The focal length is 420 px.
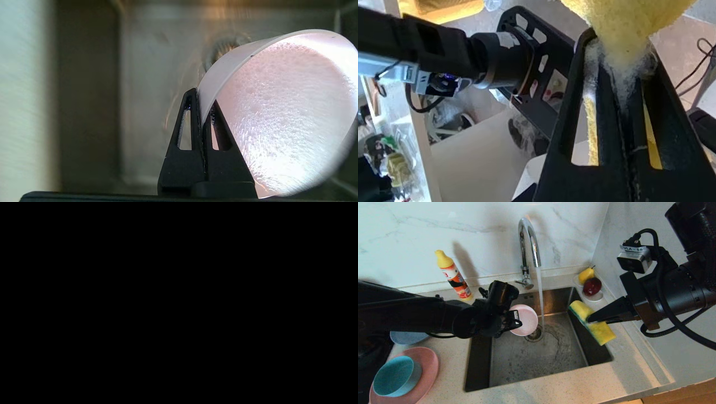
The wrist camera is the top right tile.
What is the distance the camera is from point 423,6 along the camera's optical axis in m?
2.212

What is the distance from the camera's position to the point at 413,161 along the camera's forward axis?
1634mm

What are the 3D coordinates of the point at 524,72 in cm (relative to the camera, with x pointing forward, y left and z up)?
(66.2, 1.7, 4.5)

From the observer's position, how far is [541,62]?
2.172ft

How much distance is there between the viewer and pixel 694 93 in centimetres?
123.0

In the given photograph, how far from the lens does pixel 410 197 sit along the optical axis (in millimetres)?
1864

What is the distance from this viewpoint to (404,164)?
1.719 m

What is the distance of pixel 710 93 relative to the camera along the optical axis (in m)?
1.174

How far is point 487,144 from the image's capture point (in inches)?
90.04

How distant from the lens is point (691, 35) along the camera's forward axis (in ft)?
3.898

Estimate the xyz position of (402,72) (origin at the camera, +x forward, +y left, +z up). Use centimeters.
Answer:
(51.6, 15.9, 3.5)

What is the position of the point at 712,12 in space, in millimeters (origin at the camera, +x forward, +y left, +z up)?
(383, -167, 84)
